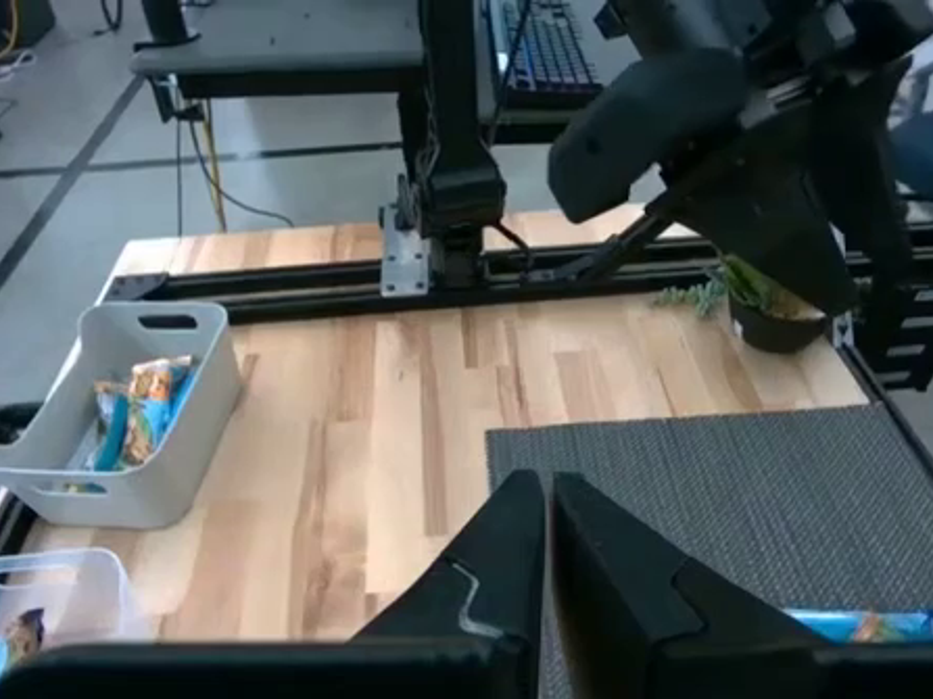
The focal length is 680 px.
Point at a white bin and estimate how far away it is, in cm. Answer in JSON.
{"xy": [132, 332], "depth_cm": 63.4}
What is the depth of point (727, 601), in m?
0.065
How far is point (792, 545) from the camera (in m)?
0.505
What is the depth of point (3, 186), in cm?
269.6
